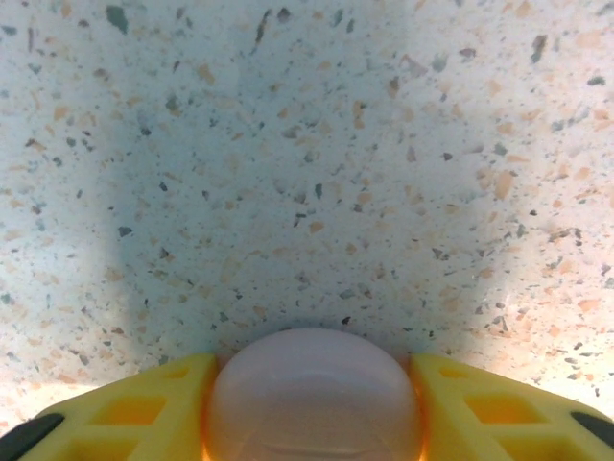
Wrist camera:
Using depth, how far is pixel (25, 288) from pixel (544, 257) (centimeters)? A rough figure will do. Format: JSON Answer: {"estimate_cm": 12}
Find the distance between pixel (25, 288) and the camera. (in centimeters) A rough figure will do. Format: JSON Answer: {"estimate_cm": 8}
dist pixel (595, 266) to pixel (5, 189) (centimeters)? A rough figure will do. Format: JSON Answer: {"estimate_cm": 13}
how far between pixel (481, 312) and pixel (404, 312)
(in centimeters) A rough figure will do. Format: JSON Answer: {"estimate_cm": 2}
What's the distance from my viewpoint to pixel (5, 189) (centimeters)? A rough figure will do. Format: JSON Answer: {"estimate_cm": 8}
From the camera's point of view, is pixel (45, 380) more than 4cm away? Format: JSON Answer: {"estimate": true}
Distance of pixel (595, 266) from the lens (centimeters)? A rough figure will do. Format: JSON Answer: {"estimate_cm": 8}
